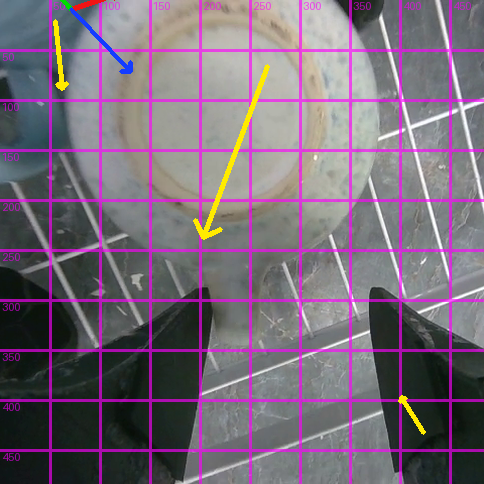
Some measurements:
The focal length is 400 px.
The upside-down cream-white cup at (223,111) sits 8cm from the gripper's fingertips.
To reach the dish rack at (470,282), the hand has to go right.
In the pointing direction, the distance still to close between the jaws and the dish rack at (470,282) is 6cm.
